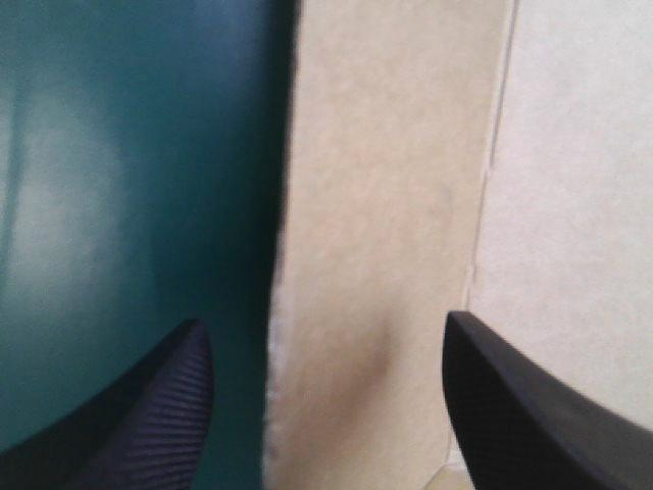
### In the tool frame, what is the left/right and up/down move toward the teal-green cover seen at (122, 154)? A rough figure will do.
Left by 6 cm / up by 4 cm

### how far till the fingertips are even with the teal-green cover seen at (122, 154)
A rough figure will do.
5 cm

